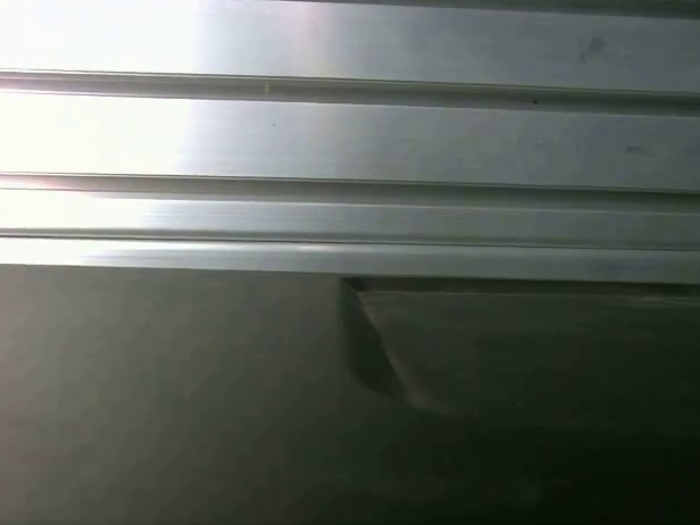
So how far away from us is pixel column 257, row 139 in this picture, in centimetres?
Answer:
18.8 cm
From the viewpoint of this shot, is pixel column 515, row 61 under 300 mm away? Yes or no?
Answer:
yes
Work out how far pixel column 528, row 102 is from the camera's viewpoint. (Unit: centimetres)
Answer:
18.8 cm
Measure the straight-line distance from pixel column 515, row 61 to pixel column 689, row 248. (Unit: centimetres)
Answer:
12.0 cm
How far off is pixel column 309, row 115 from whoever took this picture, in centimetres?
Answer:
18.8 cm
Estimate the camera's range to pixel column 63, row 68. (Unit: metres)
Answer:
0.181 m
